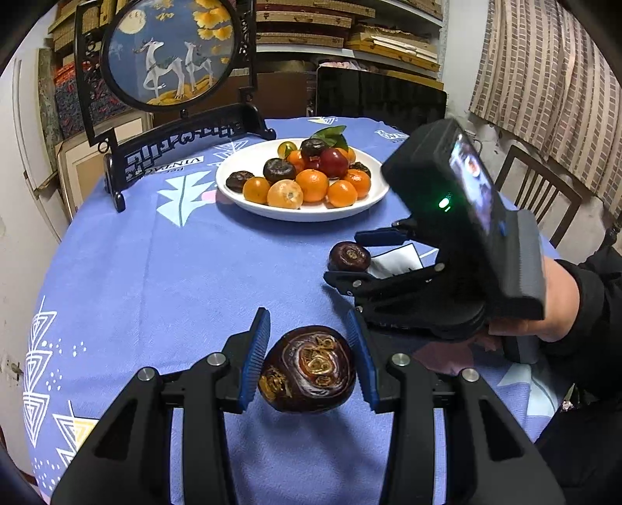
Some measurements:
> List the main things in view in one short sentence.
In view are a white plate of assorted fruit, two dark brown round objects, two black grippers, a person's hand, a blue patterned tablecloth, a round decorative picture in a black stand, a chair and a curtain.
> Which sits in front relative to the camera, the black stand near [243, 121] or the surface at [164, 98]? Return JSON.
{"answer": "surface at [164, 98]"}
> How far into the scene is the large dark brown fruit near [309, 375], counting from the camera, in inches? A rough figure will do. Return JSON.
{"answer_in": 3}
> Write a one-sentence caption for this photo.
Two grippers reach for dark brown, shiny objects on a cloth-covered table with a plate of fruit.
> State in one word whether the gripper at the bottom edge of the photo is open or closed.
Open
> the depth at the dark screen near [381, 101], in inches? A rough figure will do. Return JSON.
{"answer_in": 45}
